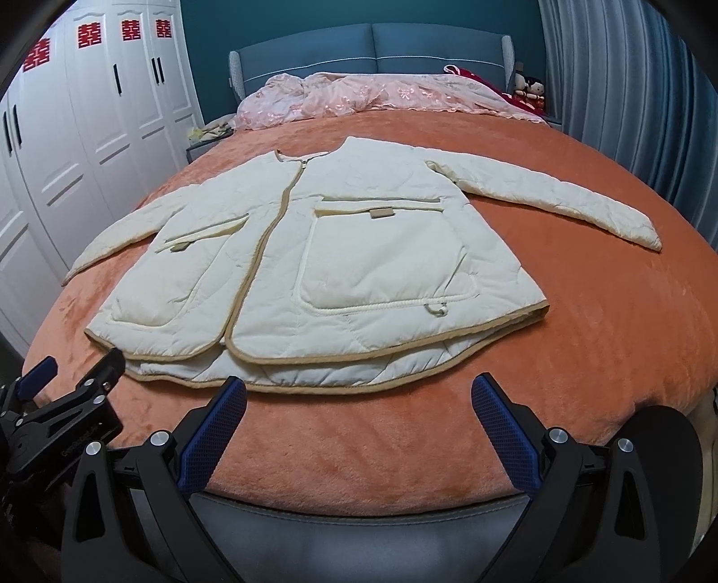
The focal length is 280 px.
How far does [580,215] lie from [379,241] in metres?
0.326

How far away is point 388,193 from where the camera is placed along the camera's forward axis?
1.196ft

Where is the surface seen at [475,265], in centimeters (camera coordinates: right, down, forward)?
(10.8, -3.5, 24.5)

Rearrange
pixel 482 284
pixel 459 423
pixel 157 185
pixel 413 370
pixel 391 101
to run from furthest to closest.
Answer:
pixel 157 185 > pixel 391 101 > pixel 482 284 > pixel 413 370 > pixel 459 423

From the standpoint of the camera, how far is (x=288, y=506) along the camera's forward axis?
0.471ft

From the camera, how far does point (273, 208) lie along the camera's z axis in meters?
0.383

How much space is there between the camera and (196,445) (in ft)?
0.214

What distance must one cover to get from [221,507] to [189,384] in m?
0.105

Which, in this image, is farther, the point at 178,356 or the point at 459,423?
the point at 178,356

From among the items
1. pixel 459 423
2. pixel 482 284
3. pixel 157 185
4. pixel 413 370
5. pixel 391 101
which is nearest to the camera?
pixel 459 423

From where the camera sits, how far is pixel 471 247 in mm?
262

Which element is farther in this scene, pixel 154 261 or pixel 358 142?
pixel 358 142

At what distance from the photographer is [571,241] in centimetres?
28.2

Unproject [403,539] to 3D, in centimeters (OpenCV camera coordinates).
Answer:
(2.7, 14.8, 12.7)

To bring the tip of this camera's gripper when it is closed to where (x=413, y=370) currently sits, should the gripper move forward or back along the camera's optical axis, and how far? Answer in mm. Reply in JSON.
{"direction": "forward", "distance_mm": 62}

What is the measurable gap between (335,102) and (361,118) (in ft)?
0.919

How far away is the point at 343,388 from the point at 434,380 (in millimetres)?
67

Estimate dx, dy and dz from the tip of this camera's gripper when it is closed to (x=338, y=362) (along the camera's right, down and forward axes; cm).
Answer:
(-1.7, 0.6, 6.6)

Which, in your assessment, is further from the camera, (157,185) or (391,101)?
(157,185)

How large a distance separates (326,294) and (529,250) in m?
0.232

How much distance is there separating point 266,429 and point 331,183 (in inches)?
14.67

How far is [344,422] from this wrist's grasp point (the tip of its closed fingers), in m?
0.071

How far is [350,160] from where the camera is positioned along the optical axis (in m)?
0.483

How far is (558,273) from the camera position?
0.807ft

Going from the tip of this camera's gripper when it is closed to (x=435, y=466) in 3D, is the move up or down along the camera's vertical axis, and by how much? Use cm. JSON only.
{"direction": "down", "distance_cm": 6.8}

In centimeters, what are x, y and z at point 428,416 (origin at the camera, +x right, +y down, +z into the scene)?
(4.7, 7.8, 17.7)

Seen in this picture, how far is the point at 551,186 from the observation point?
1.221ft
